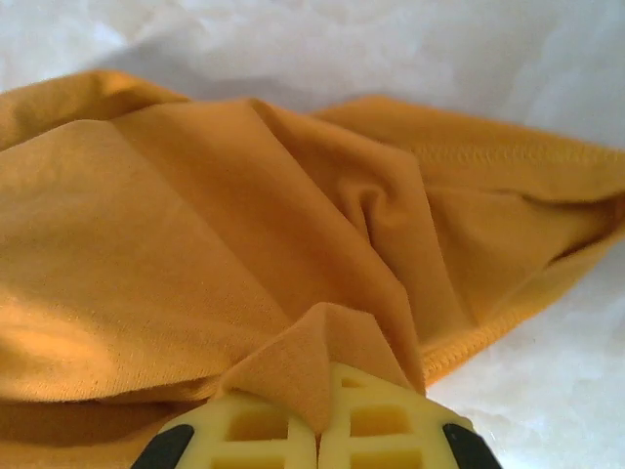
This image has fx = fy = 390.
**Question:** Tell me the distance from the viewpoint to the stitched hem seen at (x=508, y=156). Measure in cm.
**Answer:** 13.7cm

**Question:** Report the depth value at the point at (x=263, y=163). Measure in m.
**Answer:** 0.145m

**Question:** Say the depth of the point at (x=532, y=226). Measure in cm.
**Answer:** 13.3cm

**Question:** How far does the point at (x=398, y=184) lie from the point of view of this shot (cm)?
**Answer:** 13.8cm

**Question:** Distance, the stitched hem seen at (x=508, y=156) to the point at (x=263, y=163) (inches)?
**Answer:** 3.5in

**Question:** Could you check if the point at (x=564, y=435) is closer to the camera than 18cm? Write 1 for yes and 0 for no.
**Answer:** 1

